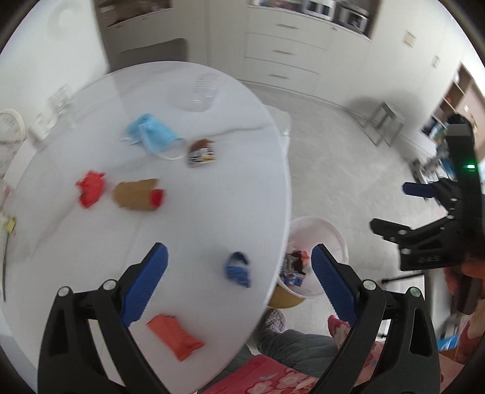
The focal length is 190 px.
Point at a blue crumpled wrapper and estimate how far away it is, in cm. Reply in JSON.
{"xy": [238, 269], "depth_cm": 23.9}
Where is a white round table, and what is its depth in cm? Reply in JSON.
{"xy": [212, 197], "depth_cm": 32.2}
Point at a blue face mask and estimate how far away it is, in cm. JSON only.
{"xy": [152, 133], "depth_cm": 35.1}
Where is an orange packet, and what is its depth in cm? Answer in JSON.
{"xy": [175, 334], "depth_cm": 19.3}
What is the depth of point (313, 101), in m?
1.76
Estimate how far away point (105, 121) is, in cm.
42.8
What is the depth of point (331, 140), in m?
1.48
